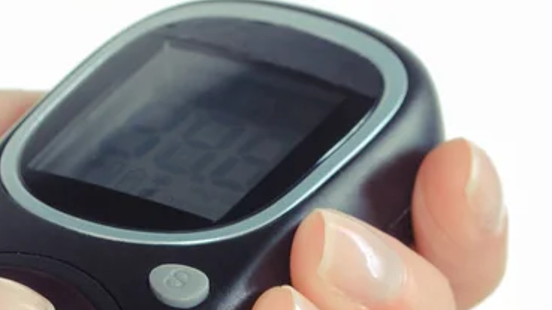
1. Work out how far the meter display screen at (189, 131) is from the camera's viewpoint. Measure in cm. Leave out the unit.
26.1
